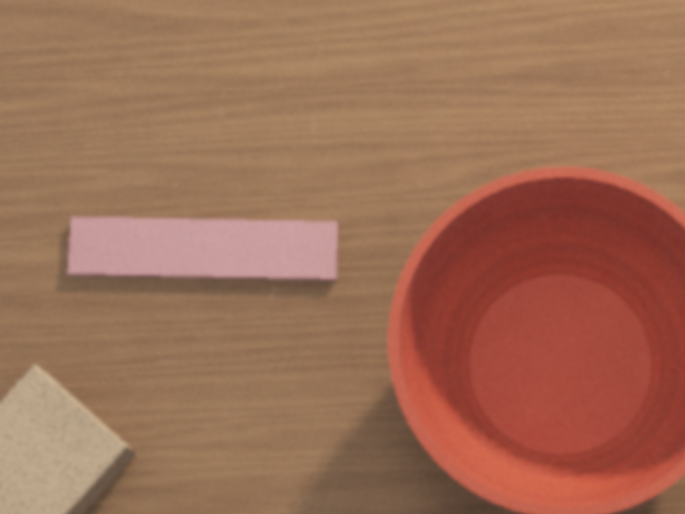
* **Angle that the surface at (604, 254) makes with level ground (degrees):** 54
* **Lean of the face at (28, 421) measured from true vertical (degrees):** 90
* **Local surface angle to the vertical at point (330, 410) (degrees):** 90
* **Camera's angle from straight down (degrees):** 12
